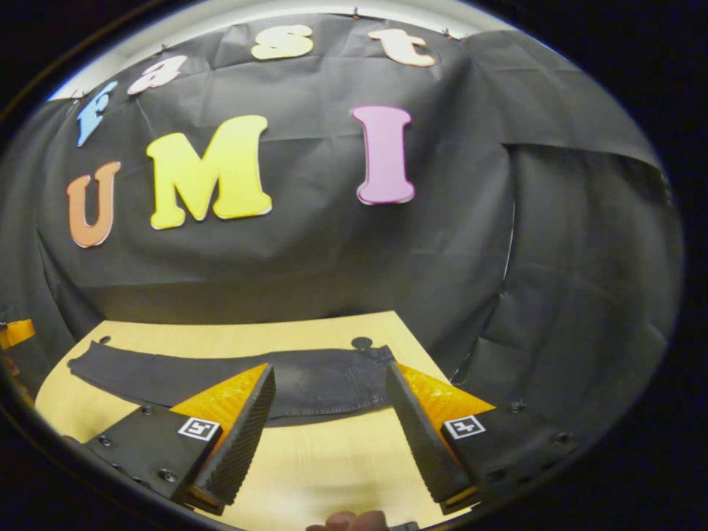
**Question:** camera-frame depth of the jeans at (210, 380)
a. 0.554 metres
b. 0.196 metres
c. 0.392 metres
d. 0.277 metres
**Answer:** c

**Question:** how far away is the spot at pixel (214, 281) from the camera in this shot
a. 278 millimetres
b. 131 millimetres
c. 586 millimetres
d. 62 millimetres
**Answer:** c

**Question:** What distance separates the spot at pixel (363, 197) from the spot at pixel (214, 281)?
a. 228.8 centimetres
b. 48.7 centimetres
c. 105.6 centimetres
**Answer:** b

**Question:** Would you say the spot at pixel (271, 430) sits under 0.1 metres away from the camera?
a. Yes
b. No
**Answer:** b

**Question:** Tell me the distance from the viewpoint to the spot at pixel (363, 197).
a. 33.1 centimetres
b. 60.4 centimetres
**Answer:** b

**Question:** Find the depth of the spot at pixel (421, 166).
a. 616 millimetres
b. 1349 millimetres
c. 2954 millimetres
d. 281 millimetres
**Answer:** a

